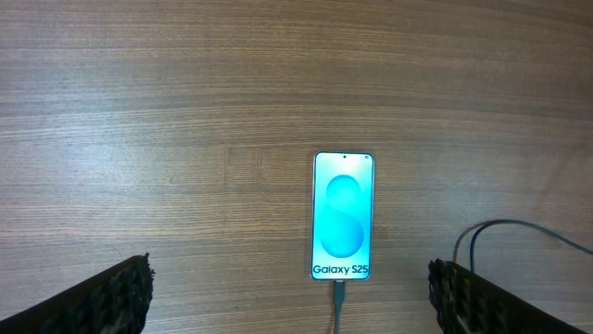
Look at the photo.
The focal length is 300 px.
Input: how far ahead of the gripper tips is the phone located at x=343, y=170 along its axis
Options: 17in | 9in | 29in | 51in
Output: 9in
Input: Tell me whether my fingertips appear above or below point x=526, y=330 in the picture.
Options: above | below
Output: above
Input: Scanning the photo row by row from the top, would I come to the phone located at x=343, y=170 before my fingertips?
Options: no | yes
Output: yes
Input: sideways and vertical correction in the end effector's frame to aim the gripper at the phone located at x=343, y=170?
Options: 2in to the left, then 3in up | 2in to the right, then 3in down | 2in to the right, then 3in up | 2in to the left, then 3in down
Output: 2in to the right, then 3in down
